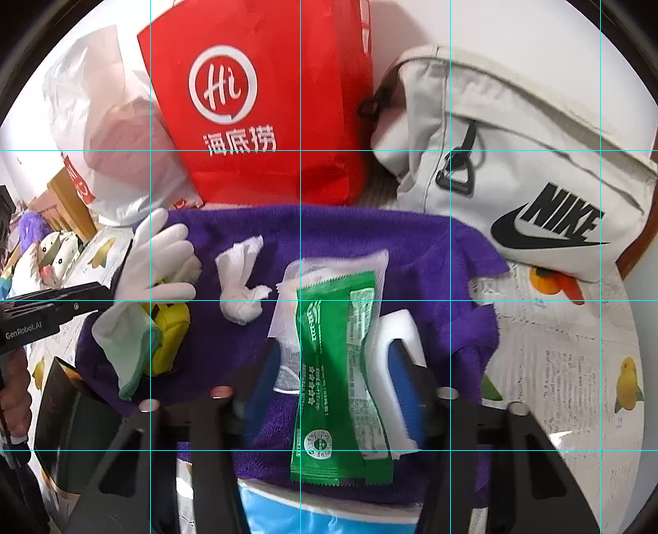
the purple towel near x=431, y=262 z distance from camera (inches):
7
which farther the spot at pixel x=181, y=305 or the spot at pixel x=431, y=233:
spot at pixel x=431, y=233
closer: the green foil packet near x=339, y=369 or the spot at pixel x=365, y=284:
green foil packet near x=339, y=369
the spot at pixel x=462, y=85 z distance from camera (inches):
5
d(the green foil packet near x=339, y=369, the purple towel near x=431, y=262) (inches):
4
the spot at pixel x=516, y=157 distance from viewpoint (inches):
6
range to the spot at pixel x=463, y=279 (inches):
6
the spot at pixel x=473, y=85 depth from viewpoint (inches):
5
